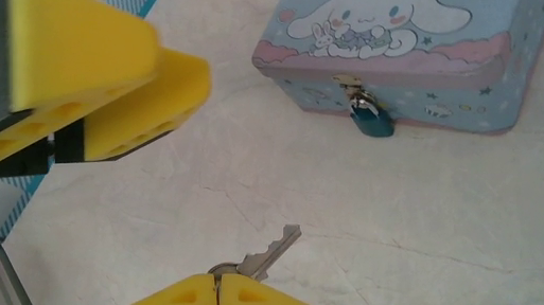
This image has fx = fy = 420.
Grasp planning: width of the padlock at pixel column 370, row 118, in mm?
It measures about 22 millimeters.

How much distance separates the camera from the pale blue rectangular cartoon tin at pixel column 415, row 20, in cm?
Somewhere near 25.3 centimeters.

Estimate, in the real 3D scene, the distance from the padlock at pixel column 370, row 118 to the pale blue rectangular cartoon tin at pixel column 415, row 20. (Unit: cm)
About 7.4 centimeters.

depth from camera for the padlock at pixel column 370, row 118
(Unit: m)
0.300 meters from the camera.

